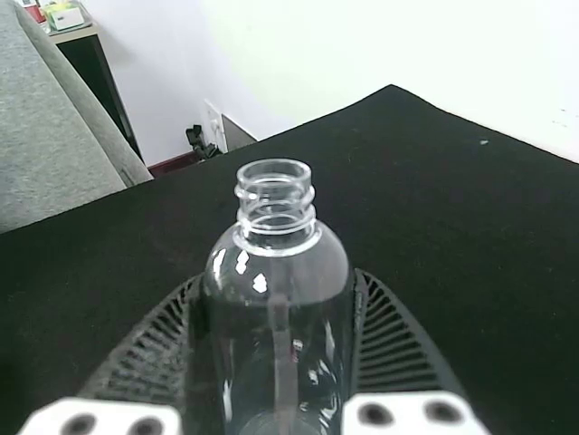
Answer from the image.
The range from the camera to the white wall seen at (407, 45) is 50.6 cm.
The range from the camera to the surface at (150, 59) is 130.6 cm.
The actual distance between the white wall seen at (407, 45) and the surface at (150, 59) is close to 102.4 cm.
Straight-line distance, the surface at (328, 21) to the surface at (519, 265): 46.5 cm.
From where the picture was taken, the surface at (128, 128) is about 138.8 cm away.
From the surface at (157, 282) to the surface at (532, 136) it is 38.8 cm.
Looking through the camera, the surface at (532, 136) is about 41.6 cm away.
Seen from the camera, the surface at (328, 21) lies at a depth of 61.5 cm.
